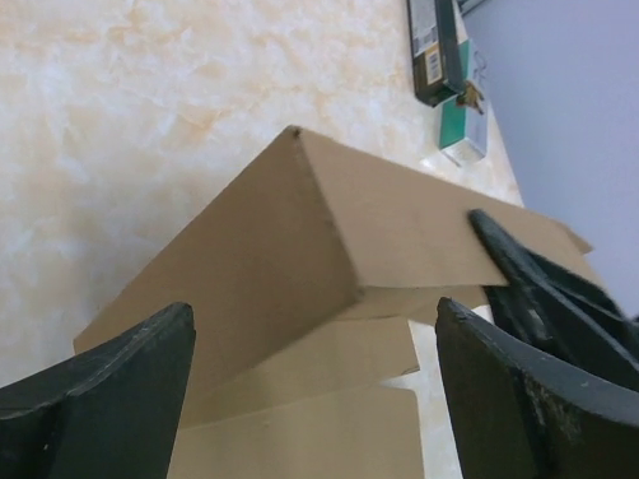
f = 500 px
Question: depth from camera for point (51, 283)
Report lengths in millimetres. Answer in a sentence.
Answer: The camera is separated from point (51, 283) by 313 mm.

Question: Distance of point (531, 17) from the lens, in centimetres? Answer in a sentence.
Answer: From the viewpoint of this photo, point (531, 17) is 79.6 cm away.

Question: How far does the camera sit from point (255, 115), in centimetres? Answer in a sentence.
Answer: Point (255, 115) sits 46.5 cm from the camera.

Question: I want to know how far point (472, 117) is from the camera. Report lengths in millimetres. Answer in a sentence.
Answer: The estimated depth of point (472, 117) from the camera is 657 mm.

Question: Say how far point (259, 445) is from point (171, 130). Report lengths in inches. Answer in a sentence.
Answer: The distance from point (259, 445) to point (171, 130) is 10.0 in.

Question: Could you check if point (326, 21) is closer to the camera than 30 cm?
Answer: No

